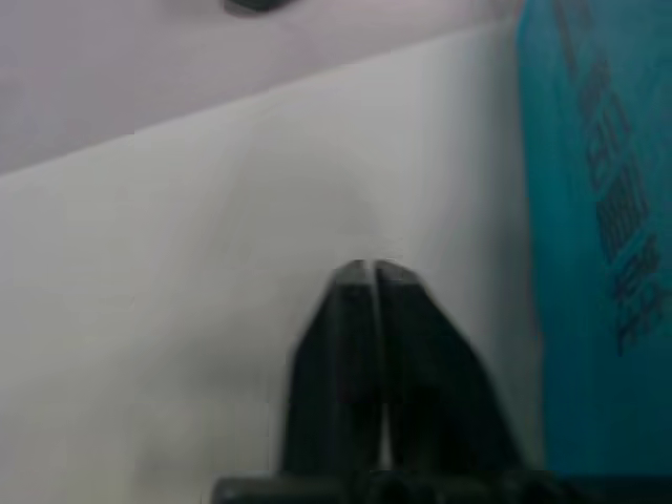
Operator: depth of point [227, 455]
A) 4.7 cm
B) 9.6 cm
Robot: B
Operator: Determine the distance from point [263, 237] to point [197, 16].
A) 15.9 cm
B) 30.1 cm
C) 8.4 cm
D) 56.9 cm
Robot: A
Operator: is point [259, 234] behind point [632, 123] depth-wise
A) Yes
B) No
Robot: A
